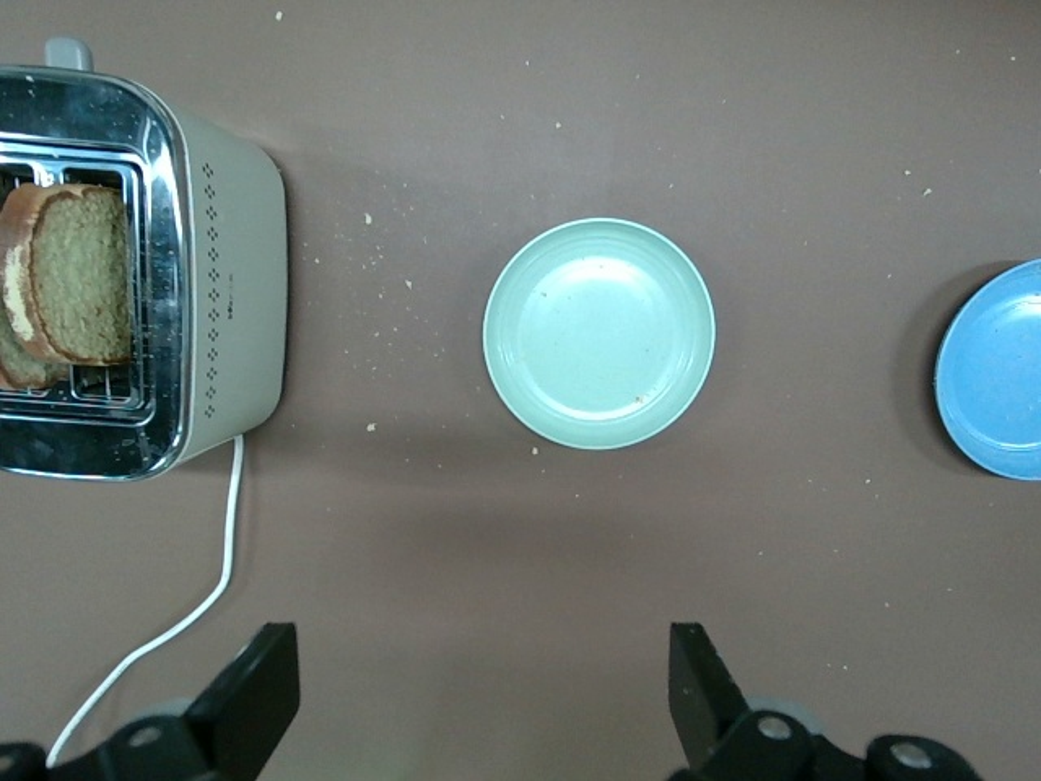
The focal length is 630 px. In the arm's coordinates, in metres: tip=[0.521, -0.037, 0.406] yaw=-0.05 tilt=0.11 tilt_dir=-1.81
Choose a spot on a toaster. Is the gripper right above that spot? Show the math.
Toaster: at (204, 196)
Going straight down, the gripper lands at: (523, 378)
Offset right in the picture ≈ -0.197 m
Offset up in the picture ≈ 0.144 m
Picture right, in the arm's axes = (cos(yaw), sin(yaw)) = (cos(-0.05), sin(-0.05)) = (0.999, -0.050)
Picture up, in the arm's axes = (-sin(yaw), cos(yaw)) = (0.050, 0.999)
Move = offset right · picture right + offset up · picture up = -0.197 · (0.999, -0.050) + 0.144 · (0.050, 0.999) = (-0.190, 0.154) m
New position = tip + move = (0.521, -0.037) + (-0.190, 0.154) = (0.331, 0.117) m
Length of the move = √((-0.190)² + 0.154²) = 0.245 m
Lined up (within 0.02 m)? 0.245 ≥ 0.02, so no
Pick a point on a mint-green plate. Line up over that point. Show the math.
Mint-green plate: at (597, 316)
Going straight down, the gripper lands at: (523, 378)
Offset right in the picture ≈ 0.065 m
Offset up in the picture ≈ 0.053 m
Picture right, in the arm's axes = (cos(yaw), sin(yaw)) = (cos(-0.05), sin(-0.05)) = (0.999, -0.050)
Picture up, in the arm's axes = (-sin(yaw), cos(yaw)) = (0.050, 0.999)
Move = offset right · picture right + offset up · picture up = 0.065 · (0.999, -0.050) + 0.053 · (0.050, 0.999) = (0.068, 0.050) m
New position = tip + move = (0.521, -0.037) + (0.068, 0.050) = (0.589, 0.013) m
Length of the move = √(0.068² + 0.050²) = 0.084 m
Lined up to begin with (within 0.02 m)? 0.084 ≥ 0.02, so no
